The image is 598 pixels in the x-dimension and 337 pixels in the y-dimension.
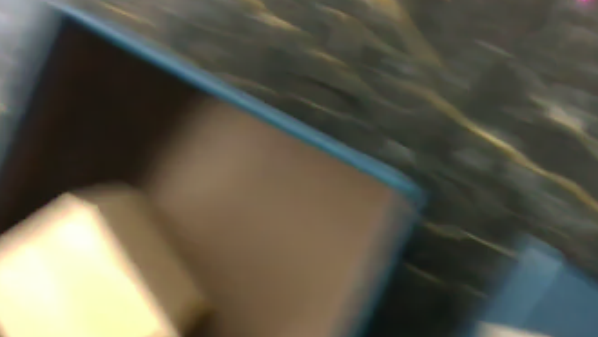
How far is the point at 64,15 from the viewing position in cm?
30.9

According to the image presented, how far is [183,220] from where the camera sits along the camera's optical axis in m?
0.367

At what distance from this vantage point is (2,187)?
343mm

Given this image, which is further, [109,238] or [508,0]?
[508,0]

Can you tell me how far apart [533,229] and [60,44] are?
214mm

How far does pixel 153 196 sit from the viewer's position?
0.367m

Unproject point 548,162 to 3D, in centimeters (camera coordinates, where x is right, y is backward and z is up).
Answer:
(10.8, -35.6, 0.3)

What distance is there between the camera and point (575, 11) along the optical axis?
35.3 centimetres

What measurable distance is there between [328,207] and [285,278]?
0.037m

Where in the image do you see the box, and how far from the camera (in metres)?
(249, 209), 0.364 metres

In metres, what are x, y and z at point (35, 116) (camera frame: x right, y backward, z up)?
(-0.112, -0.347, 0.022)

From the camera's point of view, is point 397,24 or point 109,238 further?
point 397,24

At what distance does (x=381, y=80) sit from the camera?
14.16 inches

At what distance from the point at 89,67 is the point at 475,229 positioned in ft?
0.609

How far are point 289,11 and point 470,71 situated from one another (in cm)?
8.3

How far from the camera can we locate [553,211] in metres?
0.356

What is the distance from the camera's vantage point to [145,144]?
0.366 metres
